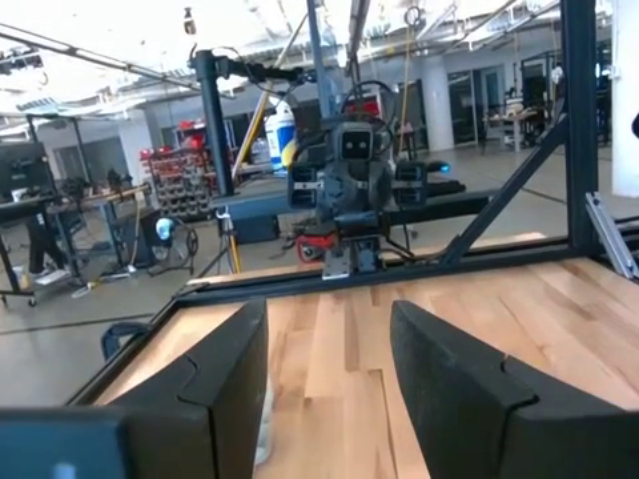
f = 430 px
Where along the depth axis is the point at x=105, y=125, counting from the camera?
approximately 4.323 metres
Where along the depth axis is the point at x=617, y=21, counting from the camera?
approximately 3.339 metres
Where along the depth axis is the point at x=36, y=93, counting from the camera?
approximately 4.107 metres
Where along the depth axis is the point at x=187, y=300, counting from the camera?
approximately 0.793 metres
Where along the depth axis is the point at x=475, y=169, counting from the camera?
approximately 3.832 metres
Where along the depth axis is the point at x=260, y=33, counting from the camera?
approximately 4.467 metres
